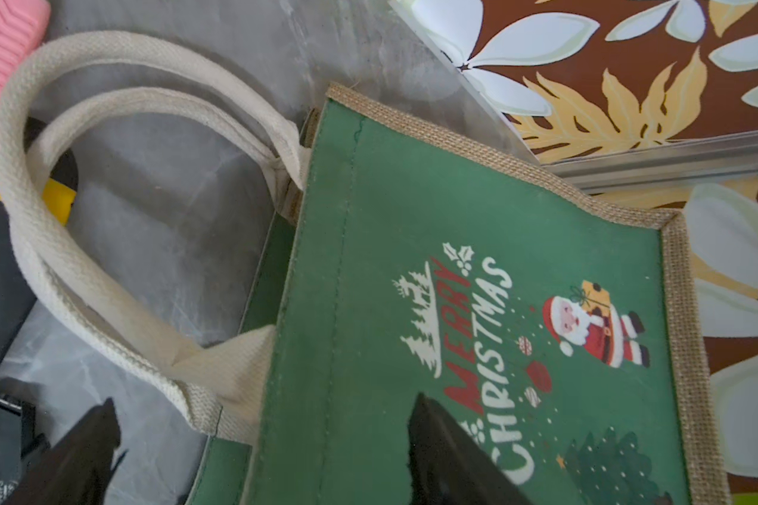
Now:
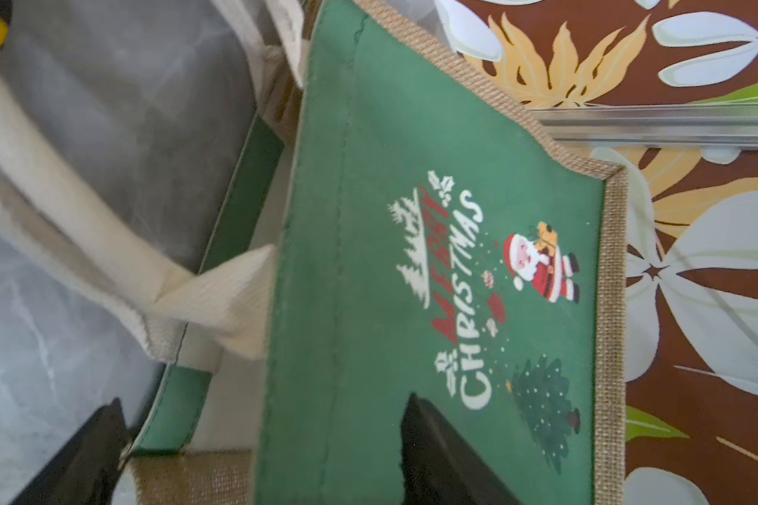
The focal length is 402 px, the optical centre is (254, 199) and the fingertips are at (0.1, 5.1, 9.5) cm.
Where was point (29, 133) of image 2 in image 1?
[78, 253]
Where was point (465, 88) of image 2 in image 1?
[473, 162]
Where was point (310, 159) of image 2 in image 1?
[308, 249]
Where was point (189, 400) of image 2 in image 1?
[233, 471]
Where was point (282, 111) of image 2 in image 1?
[295, 208]
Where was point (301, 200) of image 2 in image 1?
[298, 286]
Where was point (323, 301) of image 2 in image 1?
[317, 372]
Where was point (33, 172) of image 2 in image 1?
[81, 279]
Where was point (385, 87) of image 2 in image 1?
[385, 175]
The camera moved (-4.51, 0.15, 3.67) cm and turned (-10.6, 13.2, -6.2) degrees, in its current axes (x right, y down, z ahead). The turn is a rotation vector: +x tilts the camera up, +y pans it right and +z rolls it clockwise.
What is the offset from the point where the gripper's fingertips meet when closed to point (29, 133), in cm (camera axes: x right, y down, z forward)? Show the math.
Same point in image 1: (78, 253)
Lens distortion: small
Corrected for the turn = (78, 253) rotated by (10.6, -13.2, 6.2) degrees = (-48, 153)
Parallax in x = -48 − 29 = -77 px
Pixels from centre = -48 − 254 = -302 px
Depth = (focal length × move right − pixels from centre × move ahead) / parallax = (402 × (-4.51) − (-302) × 3.67) / (-77) = (-1813.02 − (-1108.34)) / (-77) = -704.68 / (-77) = 9.2 cm
Right of the camera = (x − centre x) × depth / focal length = (29 − 254) × 9.2 / 402 = -5.1 cm
Down from the camera = (y − centre y) × depth / focal length = (133 − 199) × 9.2 / 402 = -1.5 cm
Offset = (right, down, depth) − fingertips = (-5.1, -1.5, 9.2) − (0.1, 5.1, 9.5) = (-5.2, -6.6, -0.3) cm
Between the fingers? no
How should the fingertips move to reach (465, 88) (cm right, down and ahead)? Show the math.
Same point in image 1: (473, 162)
Lens distortion: small
Corrected for the turn = (473, 162) rotated by (10.6, -13.2, 6.2) degrees = (375, 110)
Parallax in x = 375 − 465 = -90 px
Pixels from centre = 375 − 254 = 121 px
Depth = (focal length × move right − pixels from centre × move ahead) / parallax = (402 × (-4.51) − 121 × 3.67) / (-90) = (-1813.02 − 444.07) / (-90) = -2257.09 / (-90) = 25.1 cm
Right of the camera ≈ 13.2 cm
Down from the camera ≈ -6.5 cm
Offset = (right, down, depth) − fingertips = (13.2, -6.5, 25.1) − (0.1, 5.1, 9.5) = (13.1, -11.6, 15.6) cm
Between the fingers? no
